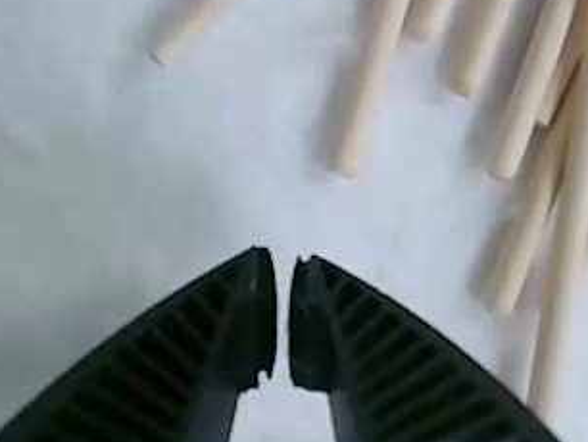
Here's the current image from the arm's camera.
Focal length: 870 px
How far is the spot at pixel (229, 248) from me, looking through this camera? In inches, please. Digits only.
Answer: 6.0
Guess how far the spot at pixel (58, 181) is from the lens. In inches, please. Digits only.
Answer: 5.7
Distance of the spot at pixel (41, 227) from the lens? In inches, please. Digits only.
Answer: 5.7
